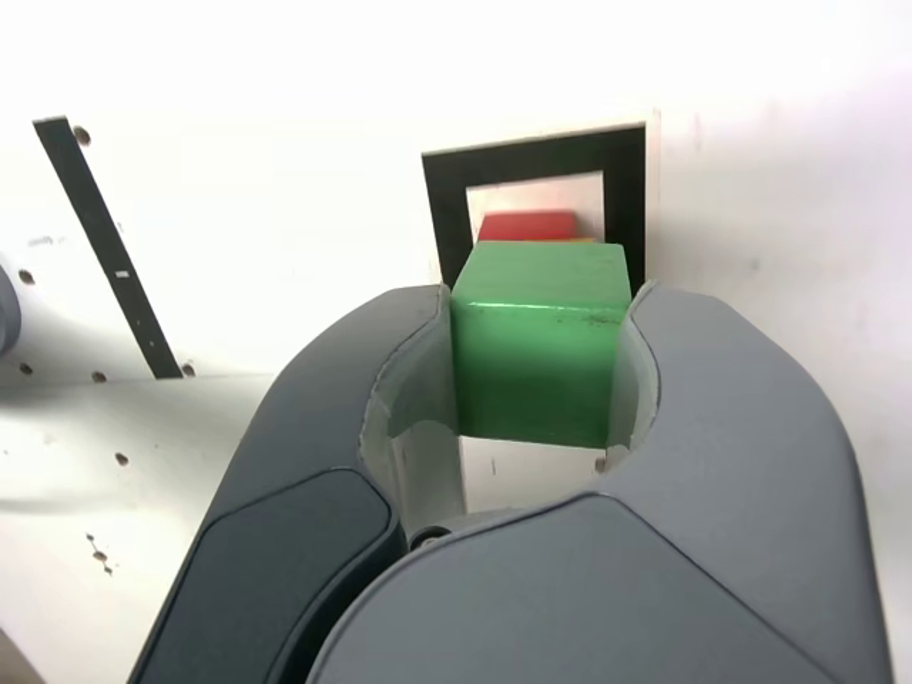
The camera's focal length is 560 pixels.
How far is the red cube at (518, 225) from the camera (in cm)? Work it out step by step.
Physical size ≈ 4.1 cm
Edges: (482, 225), (574, 225)
Apparent size = 574 - 482 = 92 px
Distance = focal length × physical size / apparent size = 560 × 4.1 / 92 = 25.0 cm
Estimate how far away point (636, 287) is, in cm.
26.4
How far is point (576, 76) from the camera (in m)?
0.227
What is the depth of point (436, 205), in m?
0.261
